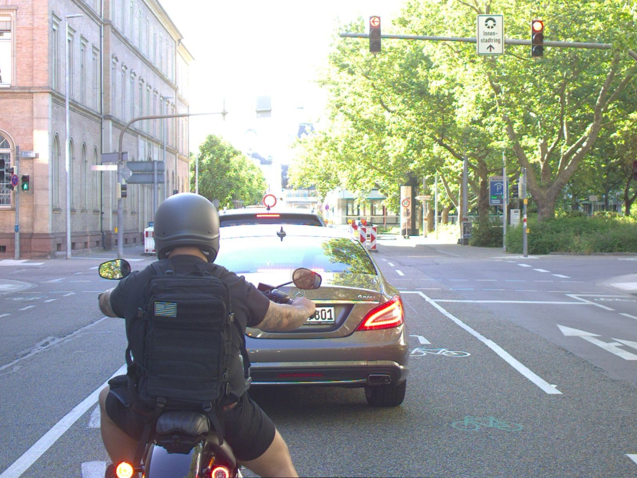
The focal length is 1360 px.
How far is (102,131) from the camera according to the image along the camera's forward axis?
57431mm

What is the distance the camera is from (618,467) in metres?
8.43

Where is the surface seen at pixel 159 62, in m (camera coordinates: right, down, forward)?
(-8.69, -9.60, 74.77)

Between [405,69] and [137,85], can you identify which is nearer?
[137,85]

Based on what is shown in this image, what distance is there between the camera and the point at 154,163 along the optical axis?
64.7 meters

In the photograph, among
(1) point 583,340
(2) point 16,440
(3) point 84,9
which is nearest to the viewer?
(2) point 16,440

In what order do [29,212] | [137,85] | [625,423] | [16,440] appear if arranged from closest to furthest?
[16,440] → [625,423] → [29,212] → [137,85]

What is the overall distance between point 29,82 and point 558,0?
2018cm

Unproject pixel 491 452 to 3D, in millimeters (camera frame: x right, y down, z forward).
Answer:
(1122, 1377, 8874)

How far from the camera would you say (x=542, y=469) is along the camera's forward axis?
8.32 m

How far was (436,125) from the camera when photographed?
238 ft

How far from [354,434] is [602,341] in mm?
8226

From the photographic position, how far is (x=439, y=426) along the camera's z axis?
9.87 metres

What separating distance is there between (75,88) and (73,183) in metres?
3.61

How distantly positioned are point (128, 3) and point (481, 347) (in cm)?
5006

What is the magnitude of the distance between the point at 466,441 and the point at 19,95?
41130 millimetres

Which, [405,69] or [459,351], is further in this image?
[405,69]

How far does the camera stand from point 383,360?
966 cm

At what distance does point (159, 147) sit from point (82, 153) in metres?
25.3

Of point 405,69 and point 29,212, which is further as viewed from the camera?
point 405,69

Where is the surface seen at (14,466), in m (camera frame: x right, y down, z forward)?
(-1.90, 1.41, 8.52)

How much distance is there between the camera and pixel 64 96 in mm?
48835

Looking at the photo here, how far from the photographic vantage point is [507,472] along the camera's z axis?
832 centimetres
